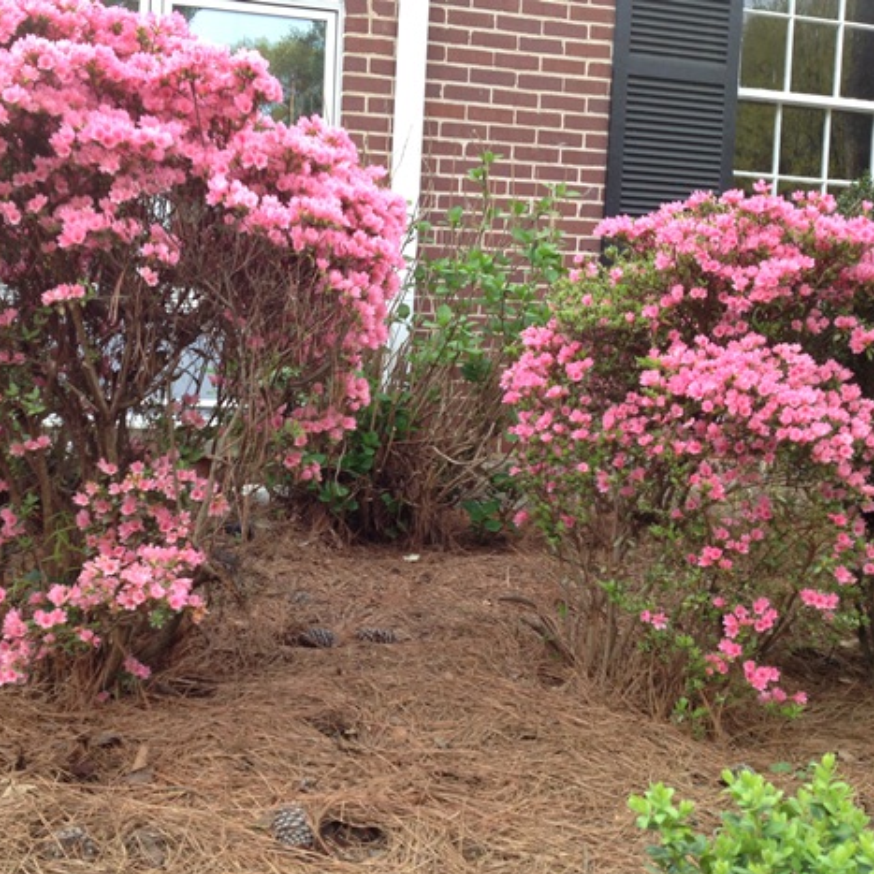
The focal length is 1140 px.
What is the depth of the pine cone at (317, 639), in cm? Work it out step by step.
Edges: (294, 636), (336, 639)
Real size: about 12.0 cm
Size in the image = sqrt((336 - 294)^2 + (639 - 636)^2) = 42 px
Distance from the camera = focal length * real size / size in the image = 1140 * 12.0 / 42 = 325.7 cm
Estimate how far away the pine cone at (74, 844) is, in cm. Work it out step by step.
Edges: (43, 843), (99, 846)
Real size: about 10.2 cm
Size in the image = sqrt((99 - 43)^2 + (846 - 843)^2) = 56 px
Distance from the camera = focal length * real size / size in the image = 1140 * 10.2 / 56 = 207.6 cm
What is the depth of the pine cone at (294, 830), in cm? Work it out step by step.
Edges: (269, 827), (313, 827)
Real size: about 8.2 cm
Size in the image = 313 - 269 = 44 px
Distance from the camera = focal length * real size / size in the image = 1140 * 8.2 / 44 = 212.5 cm
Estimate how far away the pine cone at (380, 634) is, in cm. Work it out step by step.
Edges: (355, 635), (398, 637)
Real size: about 13.0 cm
Size in the image = sqrt((398 - 355)^2 + (637 - 635)^2) = 43 px
Distance from the camera = focal length * real size / size in the image = 1140 * 13.0 / 43 = 344.7 cm
